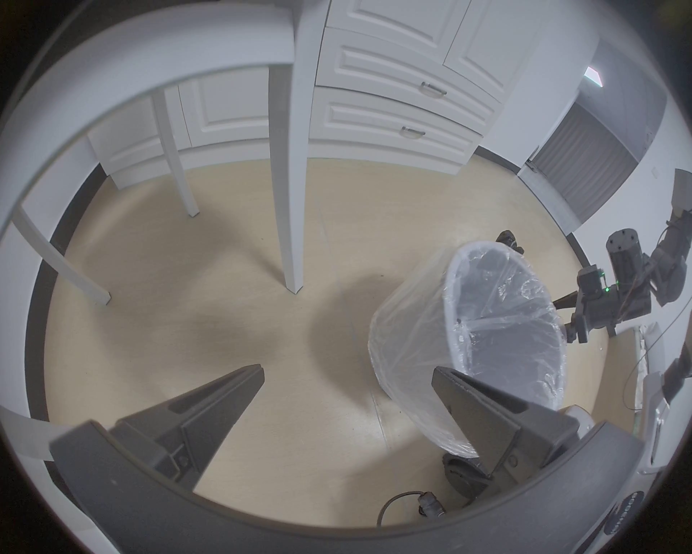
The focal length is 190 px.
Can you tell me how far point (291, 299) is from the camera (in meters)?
0.363

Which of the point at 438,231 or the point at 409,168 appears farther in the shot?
the point at 409,168

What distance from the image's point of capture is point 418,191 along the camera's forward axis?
66.5cm

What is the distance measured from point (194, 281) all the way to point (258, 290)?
0.149 metres

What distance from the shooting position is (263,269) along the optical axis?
381 millimetres

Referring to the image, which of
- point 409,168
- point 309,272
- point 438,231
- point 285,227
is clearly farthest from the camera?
point 409,168

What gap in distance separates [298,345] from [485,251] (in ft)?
1.078

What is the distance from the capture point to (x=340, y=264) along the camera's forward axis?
42.8 centimetres

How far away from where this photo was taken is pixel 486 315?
0.237 m

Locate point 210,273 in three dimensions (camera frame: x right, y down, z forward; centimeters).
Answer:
(-29.1, -1.1, 35.0)

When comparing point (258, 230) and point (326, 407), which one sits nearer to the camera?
point (326, 407)

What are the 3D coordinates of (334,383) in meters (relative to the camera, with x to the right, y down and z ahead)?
(-0.020, 0.188, 0.305)

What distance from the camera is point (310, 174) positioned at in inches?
22.82

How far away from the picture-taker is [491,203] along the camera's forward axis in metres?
0.820

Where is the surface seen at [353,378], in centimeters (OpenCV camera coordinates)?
(1.4, 18.2, 31.6)

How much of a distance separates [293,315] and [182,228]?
38.5cm

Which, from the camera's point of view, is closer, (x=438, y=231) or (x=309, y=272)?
(x=309, y=272)

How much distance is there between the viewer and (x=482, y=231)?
642 mm

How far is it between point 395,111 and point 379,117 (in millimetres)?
65

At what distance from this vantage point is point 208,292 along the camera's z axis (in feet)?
1.080

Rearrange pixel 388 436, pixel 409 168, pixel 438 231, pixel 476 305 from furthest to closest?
pixel 409 168 → pixel 438 231 → pixel 388 436 → pixel 476 305

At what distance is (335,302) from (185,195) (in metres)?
0.455

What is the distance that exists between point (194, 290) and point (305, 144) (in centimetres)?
36.4
